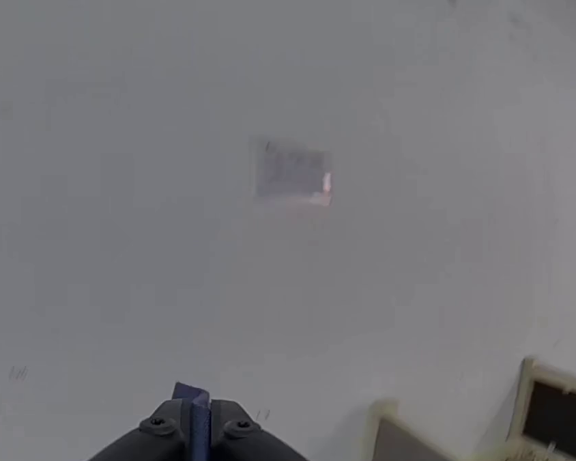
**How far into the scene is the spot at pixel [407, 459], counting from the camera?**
About 838 mm.

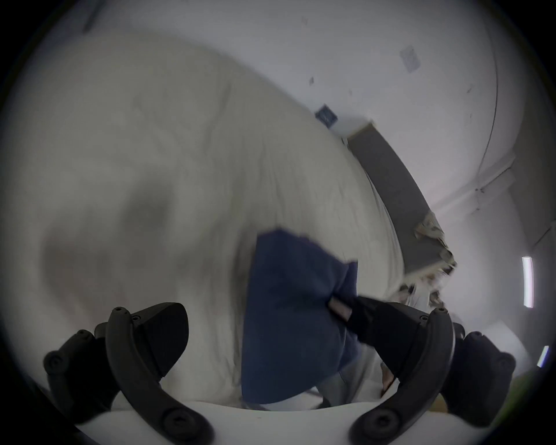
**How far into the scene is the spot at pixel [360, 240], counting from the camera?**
About 431 mm.

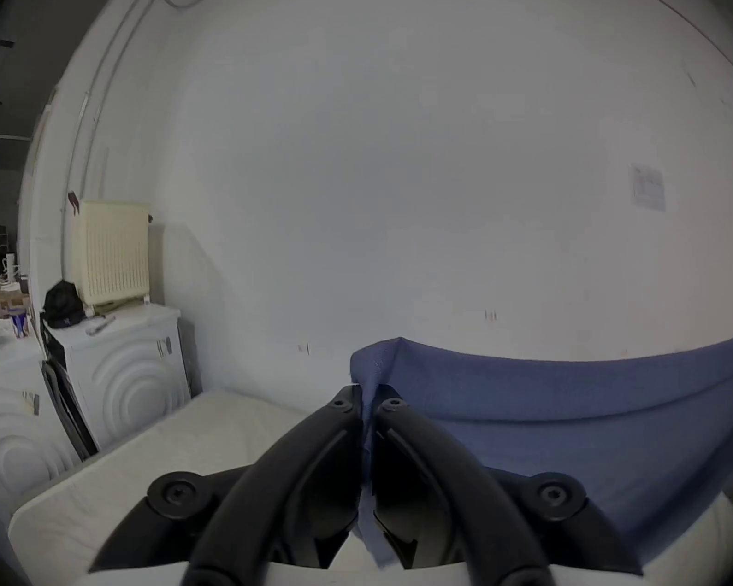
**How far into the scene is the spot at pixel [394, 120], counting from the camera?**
About 745 mm.

